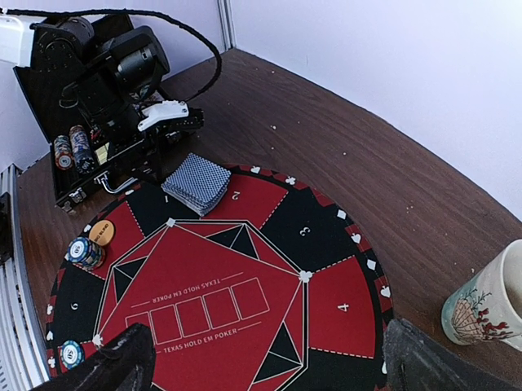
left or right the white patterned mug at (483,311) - Right.
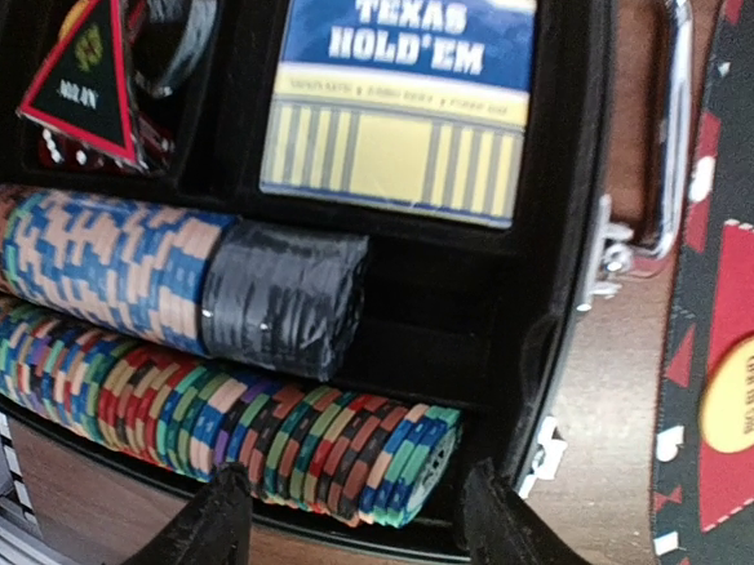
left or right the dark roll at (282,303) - Left.
